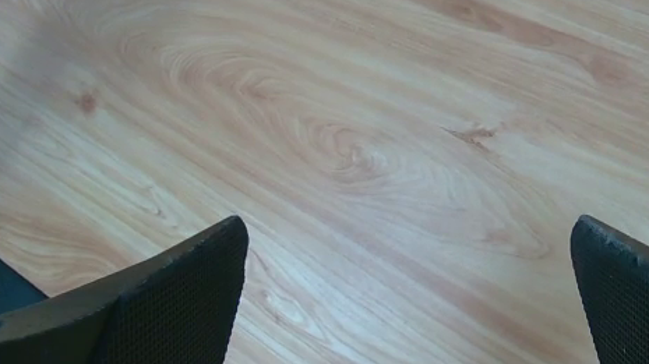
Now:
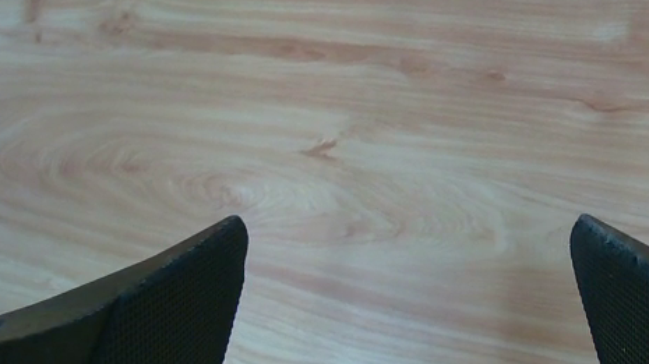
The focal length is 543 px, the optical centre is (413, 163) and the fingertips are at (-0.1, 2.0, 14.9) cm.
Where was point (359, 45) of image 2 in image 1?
[547, 27]
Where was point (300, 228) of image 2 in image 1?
[432, 216]
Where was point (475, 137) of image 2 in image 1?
out of view
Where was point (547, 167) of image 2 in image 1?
out of view
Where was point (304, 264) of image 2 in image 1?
[429, 257]
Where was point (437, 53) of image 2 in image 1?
[639, 63]
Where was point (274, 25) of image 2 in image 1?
out of view
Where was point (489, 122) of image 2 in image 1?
out of view
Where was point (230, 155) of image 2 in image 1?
[371, 112]
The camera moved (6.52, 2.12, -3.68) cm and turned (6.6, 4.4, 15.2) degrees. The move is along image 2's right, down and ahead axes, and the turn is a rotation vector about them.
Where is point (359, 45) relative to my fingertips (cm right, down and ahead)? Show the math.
Match in image 1: (547, 27)
Lens distortion: small
With the camera's turn undone = (547, 27) rotated by (-6.6, -4.4, -15.2) degrees = (471, 69)
Parallax in x = 471 − 359 = 112 px
Pixels from centre = 471 − 413 = 58 px
Depth = (focal length × move right − pixels from centre × move ahead) ÷ parallax = (543 × 6.52 − 58 × (-3.68)) ÷ 112 = (3540.36 − (-213.44)) ÷ 112 = 3753.8 ÷ 112 = 33.5 cm
Right of the camera = (x − centre x) × depth ÷ focal length = (359 − 413) × 33.5 ÷ 543 = -3.3 cm
Down from the camera = (y − centre y) × depth ÷ focal length = (45 − 163) × 33.5 ÷ 543 = -7.3 cm
From the fingertips = (right, down, depth) − fingertips = (-3.3, -7.3, 33.5) − (-0.1, 2.0, 14.9) = (-3.2, -9.3, 18.6) cm
Would the fingertips close on that exact spot? no
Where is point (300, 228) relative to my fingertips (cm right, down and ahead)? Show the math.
Match in image 1: (432, 216)
Lens distortion: small
With the camera's turn undone = (432, 216) rotated by (-6.6, -4.4, -15.2) degrees = (413, 278)
Parallax in x = 413 − 300 = 113 px
Pixels from centre = 413 − 413 = 0 px
Depth = (focal length × move right − pixels from centre × move ahead) ÷ parallax = (543 × 6.52 − 0 × (-3.68)) ÷ 113 = (3540.36 − 0) ÷ 113 = 3540.36 ÷ 113 = 31.3 cm
Right of the camera = (x − centre x) × depth ÷ focal length = (300 − 413) × 31.3 ÷ 543 = -6.5 cm
Down from the camera = (y − centre y) × depth ÷ focal length = (228 − 163) × 31.3 ÷ 543 = 3.7 cm
From the fingertips = (right, down, depth) − fingertips = (-6.5, 3.7, 31.3) − (-0.1, 2.0, 14.9) = (-6.4, 1.7, 16.4) cm
Would the fingertips close on that exact spot? no
